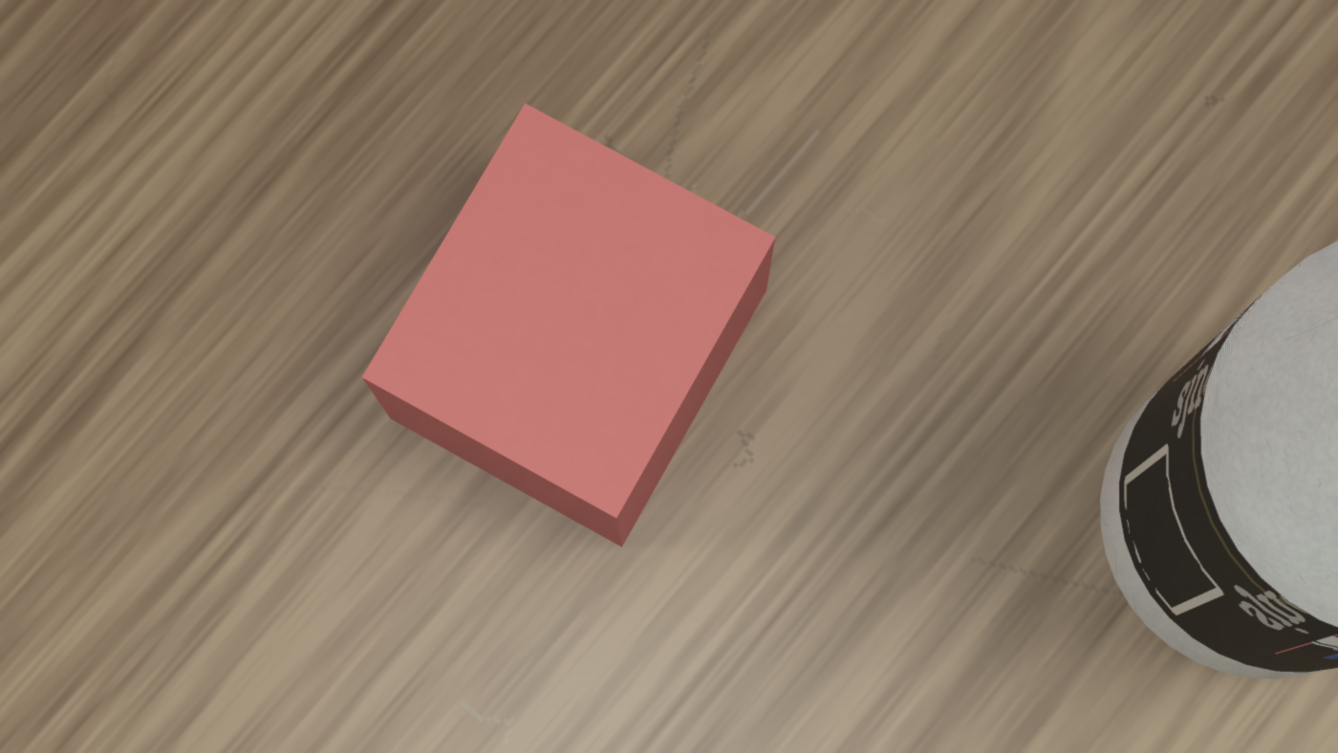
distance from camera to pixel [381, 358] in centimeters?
about 30.6 cm

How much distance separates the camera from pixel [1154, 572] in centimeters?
about 30.7 cm

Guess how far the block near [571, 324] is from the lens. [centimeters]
about 30.7 cm

